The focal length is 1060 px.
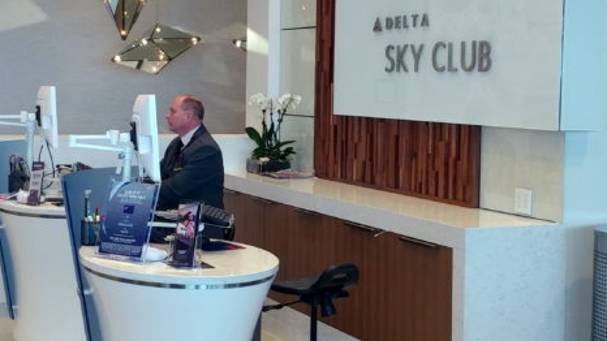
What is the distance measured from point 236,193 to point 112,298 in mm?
3327

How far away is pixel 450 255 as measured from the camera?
4936mm

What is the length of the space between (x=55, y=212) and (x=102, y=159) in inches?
70.9

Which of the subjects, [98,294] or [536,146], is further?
[536,146]

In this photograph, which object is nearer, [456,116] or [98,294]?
[98,294]

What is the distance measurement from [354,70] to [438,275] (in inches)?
74.4

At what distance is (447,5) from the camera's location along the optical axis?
18.5ft

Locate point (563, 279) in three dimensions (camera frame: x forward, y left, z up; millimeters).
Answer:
(5062, -1242, -519)

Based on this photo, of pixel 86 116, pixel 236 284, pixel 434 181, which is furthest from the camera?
pixel 86 116

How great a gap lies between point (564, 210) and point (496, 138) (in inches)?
23.9

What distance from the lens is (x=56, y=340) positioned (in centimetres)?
579

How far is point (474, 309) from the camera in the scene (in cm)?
484

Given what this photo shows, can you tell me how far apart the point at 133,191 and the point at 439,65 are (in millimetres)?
2318

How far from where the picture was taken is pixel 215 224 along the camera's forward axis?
171 inches

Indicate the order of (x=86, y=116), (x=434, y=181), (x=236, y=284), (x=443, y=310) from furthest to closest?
(x=86, y=116), (x=434, y=181), (x=443, y=310), (x=236, y=284)

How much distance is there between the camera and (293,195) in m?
6.39

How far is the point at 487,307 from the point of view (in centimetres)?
487

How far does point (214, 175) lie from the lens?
225 inches

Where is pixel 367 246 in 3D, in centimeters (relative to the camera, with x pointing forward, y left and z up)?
(563, -34, -40)

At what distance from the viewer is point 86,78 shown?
9.35 m

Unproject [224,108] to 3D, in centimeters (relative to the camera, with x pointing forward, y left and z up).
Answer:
(994, 74, 58)

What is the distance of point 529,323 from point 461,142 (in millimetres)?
1111

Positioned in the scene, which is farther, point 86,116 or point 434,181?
point 86,116
